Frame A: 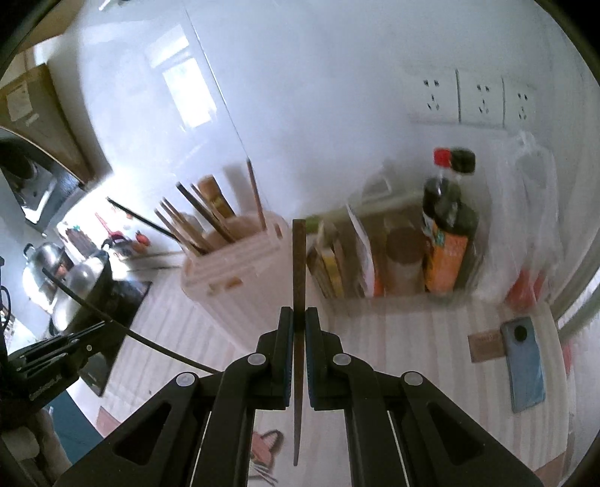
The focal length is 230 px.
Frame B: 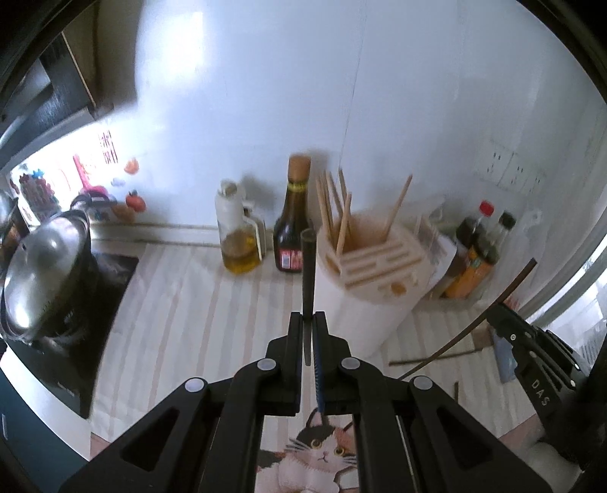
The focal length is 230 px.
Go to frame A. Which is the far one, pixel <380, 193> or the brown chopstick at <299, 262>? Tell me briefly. I'd go with pixel <380, 193>.
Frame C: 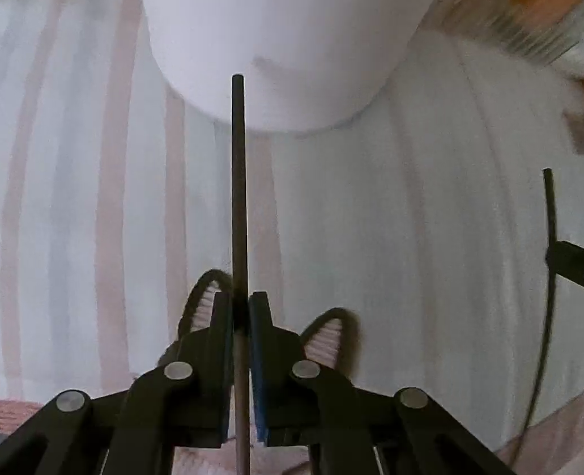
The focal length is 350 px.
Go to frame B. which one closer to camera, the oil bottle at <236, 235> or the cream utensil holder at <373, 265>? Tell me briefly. The cream utensil holder is closer to the camera.
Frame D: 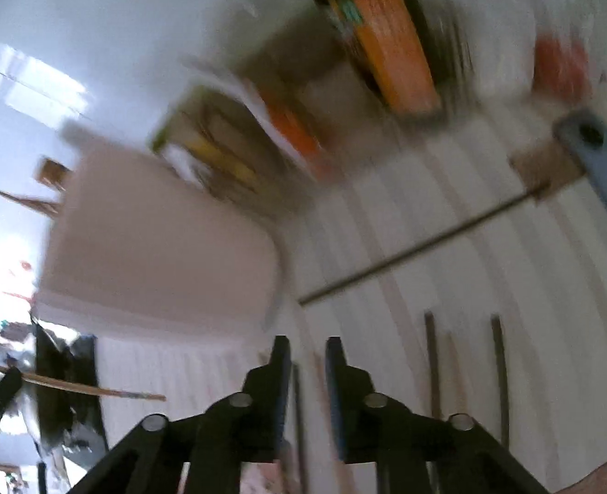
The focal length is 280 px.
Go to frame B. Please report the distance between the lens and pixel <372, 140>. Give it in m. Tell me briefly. It's 0.328 m away.
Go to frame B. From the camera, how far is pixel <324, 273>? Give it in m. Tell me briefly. The depth is 0.236 m.
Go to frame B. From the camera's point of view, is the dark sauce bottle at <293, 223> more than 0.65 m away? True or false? False
